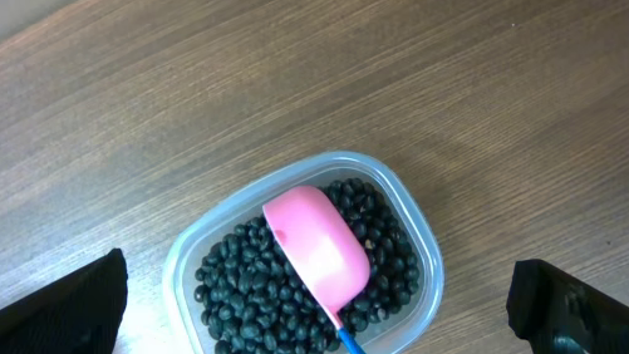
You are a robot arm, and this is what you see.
How far does the TCP still need to travel forward to reach the level of the pink scoop?
A) 2 centimetres B) 5 centimetres C) 10 centimetres D) 1 centimetre
C
